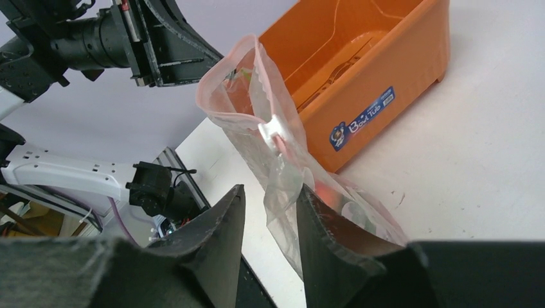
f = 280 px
### Is the surface at (x=328, y=92) at less than 66 centimeters from the camera?
yep

### Need the closer of the surface at (x=38, y=255) and the surface at (x=520, y=19) to the camera. Answer in a sentence.
Looking at the surface at (x=38, y=255) and the surface at (x=520, y=19), the camera sits closer to the surface at (x=38, y=255).

### Can you see whether the surface at (x=535, y=217) or the surface at (x=246, y=227) is farther from the camera? Answer in a sentence.
In terms of distance to the camera, between the surface at (x=535, y=217) and the surface at (x=246, y=227) the larger belongs to the surface at (x=246, y=227).

### Estimate the camera's range to the surface at (x=427, y=51). Tell me briefly.
The depth of the surface at (x=427, y=51) is 39.0 centimeters.

### Is the surface at (x=472, y=138) at less than 25 centimeters from the camera?
nope

### In three-dimensional space, how far apart are the surface at (x=246, y=227) and the surface at (x=38, y=255)? Answer in a sentence.
The distance separating the surface at (x=246, y=227) and the surface at (x=38, y=255) is roughly 49.2 centimeters.

### How far off is the surface at (x=328, y=92) from the surface at (x=472, y=138)? Answer in a sentence.
The 3D distance between the surface at (x=472, y=138) and the surface at (x=328, y=92) comes to 22.5 centimeters.

